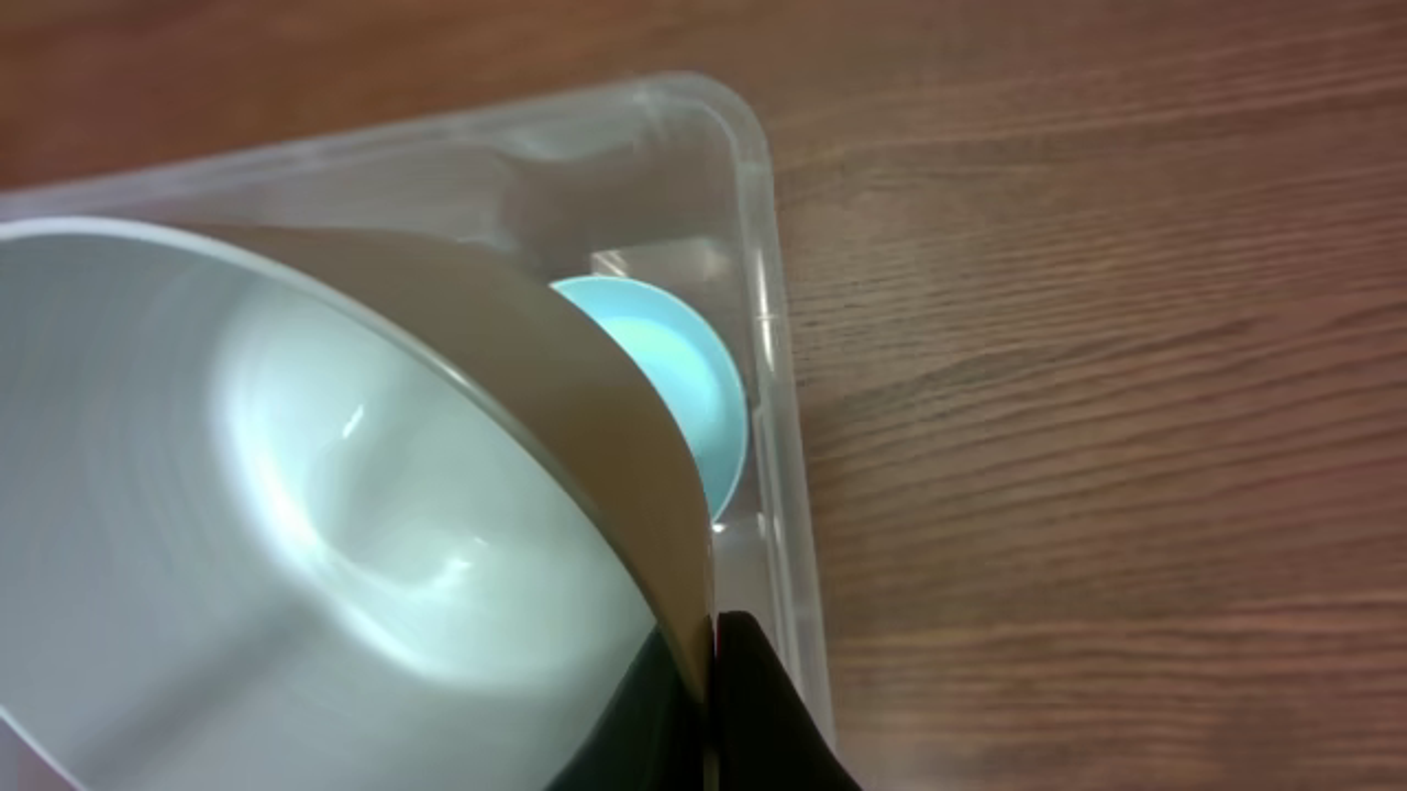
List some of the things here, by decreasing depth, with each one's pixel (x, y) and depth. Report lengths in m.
- light blue cup: [676, 348]; 0.291 m
- clear plastic bin: [665, 181]; 0.248 m

